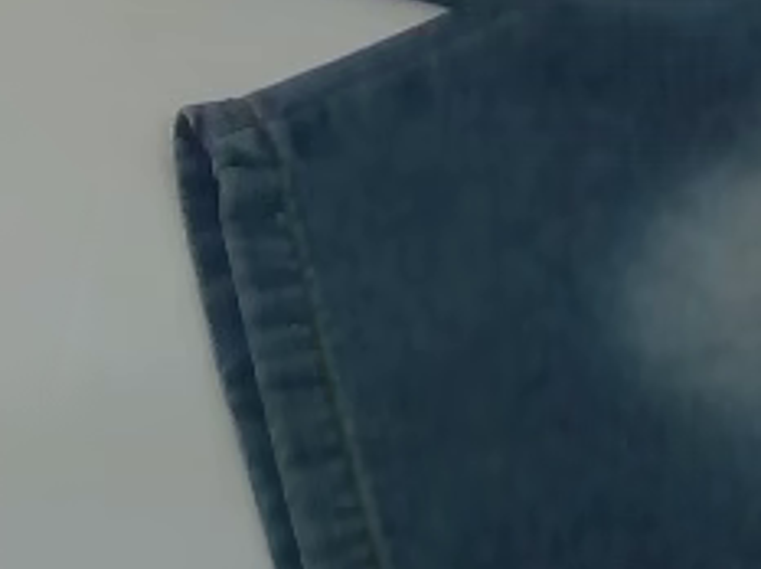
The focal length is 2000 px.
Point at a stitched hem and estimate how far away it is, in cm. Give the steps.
Location: (236, 207)
Edges: (244, 454), (345, 427)
Size in pixels = sqrt((345 - 244)^2 + (454 - 427)^2) = 105 px
Actual size ≈ 2.3 cm
Depth = focal length * actual size / size in pixels = 2000 * 2.3 / 105 = 43.8 cm
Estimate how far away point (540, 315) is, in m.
0.446
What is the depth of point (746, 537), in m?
0.425
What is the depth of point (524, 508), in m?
0.429
